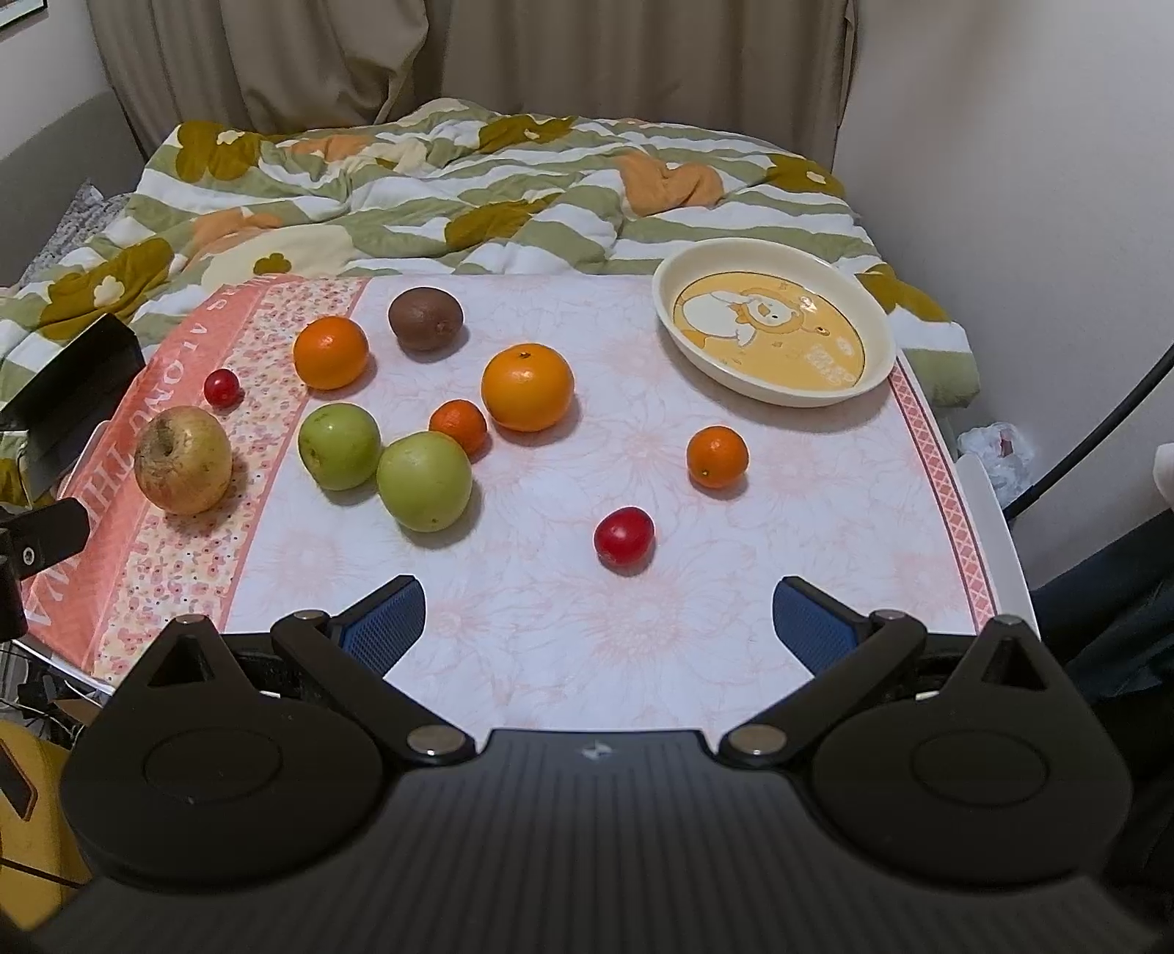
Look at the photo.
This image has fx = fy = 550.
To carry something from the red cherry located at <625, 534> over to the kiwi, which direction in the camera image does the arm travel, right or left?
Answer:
left
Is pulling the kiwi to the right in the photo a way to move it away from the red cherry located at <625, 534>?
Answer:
no
